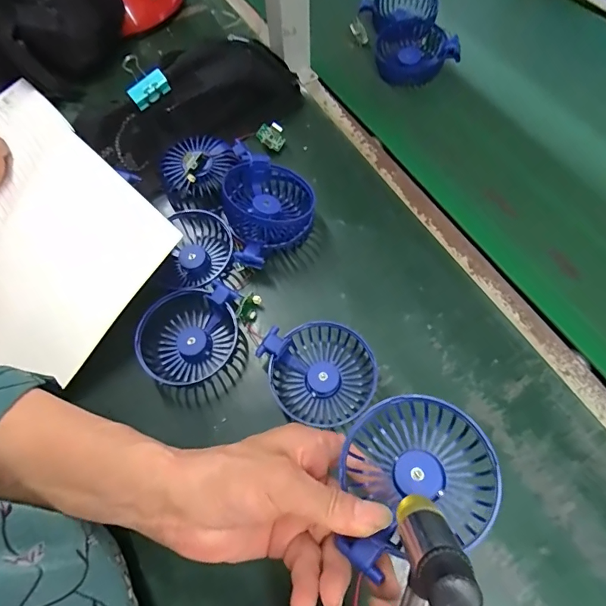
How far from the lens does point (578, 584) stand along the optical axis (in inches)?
11.84

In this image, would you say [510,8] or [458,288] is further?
[510,8]

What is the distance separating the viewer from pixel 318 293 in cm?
41.6

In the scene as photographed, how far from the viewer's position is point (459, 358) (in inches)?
14.73

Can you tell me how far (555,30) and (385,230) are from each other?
0.736 m

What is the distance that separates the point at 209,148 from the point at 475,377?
353mm

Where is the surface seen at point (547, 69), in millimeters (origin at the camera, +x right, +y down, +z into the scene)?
(531, -506, 905)

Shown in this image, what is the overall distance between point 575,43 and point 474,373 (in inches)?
32.35

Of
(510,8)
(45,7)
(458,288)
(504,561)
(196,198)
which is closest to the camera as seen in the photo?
(504,561)

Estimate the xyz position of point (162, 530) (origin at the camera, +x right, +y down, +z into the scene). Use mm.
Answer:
(-78, 126, 232)

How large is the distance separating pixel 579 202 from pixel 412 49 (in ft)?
1.331

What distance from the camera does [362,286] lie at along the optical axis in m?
0.413

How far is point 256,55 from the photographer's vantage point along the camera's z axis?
47.1 centimetres

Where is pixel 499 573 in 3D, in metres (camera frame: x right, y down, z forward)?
(0.146, 0.200, 0.308)

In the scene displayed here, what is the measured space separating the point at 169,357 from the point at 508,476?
0.307 m

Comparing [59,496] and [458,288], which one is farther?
[458,288]

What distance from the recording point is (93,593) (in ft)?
0.786

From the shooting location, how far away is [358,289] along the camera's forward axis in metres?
0.412

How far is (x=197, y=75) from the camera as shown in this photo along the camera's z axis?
45.8 centimetres

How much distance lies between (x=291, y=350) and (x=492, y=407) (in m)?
0.180

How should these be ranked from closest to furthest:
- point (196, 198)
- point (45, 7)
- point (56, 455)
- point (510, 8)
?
point (56, 455), point (196, 198), point (45, 7), point (510, 8)

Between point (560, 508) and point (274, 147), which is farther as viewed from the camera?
point (274, 147)

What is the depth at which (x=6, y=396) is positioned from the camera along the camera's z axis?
0.908 feet
